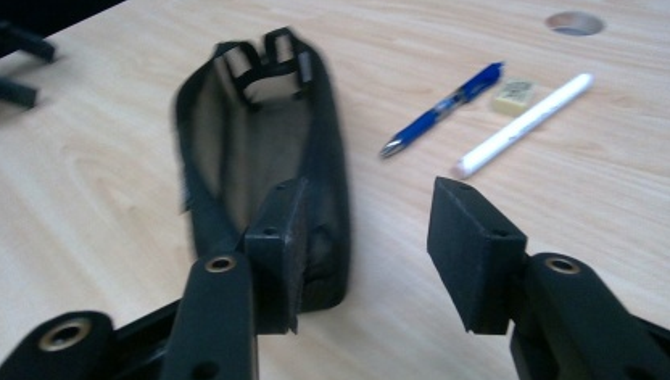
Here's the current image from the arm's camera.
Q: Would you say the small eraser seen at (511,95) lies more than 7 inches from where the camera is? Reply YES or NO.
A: YES
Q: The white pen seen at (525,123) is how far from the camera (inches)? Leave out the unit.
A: 9.7
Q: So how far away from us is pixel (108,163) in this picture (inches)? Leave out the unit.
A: 11.2
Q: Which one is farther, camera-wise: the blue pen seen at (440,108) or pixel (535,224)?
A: blue pen seen at (440,108)
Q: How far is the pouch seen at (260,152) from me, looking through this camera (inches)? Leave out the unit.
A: 10.6
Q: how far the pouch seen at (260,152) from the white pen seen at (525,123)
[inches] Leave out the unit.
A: 7.7
